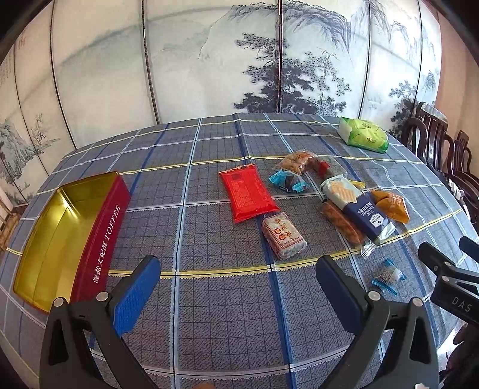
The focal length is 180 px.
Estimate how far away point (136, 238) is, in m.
0.219
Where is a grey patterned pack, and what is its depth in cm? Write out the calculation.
Location: (283, 235)
Edge pixels: (268, 242), (296, 229)
Apparent size = sqrt((296 - 268)^2 + (242 - 229)^2) = 31 px
Real size ≈ 3.4 cm
Depth = focal length * real size / apparent size = 180 * 3.4 / 31 = 19.7 cm
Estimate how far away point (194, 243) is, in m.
0.214
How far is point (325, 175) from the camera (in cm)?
28.4
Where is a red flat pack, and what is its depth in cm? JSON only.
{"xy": [248, 193], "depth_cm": 25.5}
